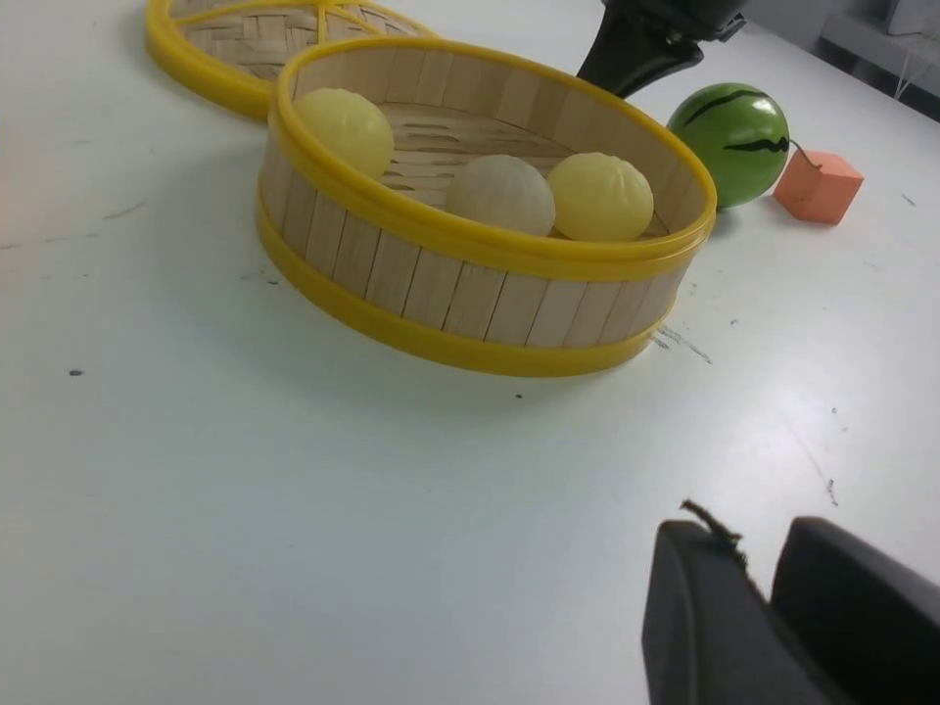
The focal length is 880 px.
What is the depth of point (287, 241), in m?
0.40
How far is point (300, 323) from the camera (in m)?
0.39
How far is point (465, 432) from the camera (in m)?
0.36
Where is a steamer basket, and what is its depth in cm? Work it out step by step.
Position in the image: (501, 302)
Edge pixels: (267, 155), (688, 264)
Size in the image = √((688 − 267)² + (264 − 155)²) = 435 px
True size ≈ 19.5 cm
Depth = focal length × true size ÷ size in the image = 880 × 19.5 ÷ 435 = 39.4 cm
